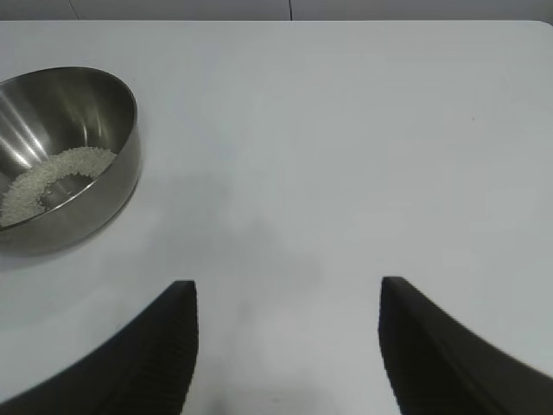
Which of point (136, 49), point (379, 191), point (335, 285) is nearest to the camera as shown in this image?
point (335, 285)

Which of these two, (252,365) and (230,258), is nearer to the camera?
(252,365)

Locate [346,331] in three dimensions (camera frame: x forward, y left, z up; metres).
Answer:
(0.293, -0.044, -0.088)

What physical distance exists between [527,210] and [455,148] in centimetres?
8.4

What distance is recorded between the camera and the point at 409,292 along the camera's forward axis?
106 mm

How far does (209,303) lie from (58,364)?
0.103 metres

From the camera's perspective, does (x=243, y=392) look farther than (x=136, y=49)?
No

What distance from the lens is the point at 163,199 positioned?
384 mm

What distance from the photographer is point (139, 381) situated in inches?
3.05

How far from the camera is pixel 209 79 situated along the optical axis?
50.6 centimetres

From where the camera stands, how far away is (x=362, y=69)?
0.501 metres

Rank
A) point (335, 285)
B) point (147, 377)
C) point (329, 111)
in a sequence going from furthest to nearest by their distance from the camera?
point (329, 111) → point (335, 285) → point (147, 377)

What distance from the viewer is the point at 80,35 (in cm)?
59.6

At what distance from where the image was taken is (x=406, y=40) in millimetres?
538

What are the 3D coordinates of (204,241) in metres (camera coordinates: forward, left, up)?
(0.350, 0.059, -0.035)

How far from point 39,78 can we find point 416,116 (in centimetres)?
36.0

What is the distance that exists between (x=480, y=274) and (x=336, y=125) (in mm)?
195

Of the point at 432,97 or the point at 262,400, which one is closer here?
the point at 262,400

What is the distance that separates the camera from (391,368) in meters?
0.110

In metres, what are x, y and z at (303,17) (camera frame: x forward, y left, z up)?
(0.620, -0.034, 0.251)

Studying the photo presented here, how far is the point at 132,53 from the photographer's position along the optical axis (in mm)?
556

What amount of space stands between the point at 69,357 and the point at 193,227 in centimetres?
12.5

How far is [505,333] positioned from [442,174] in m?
0.145
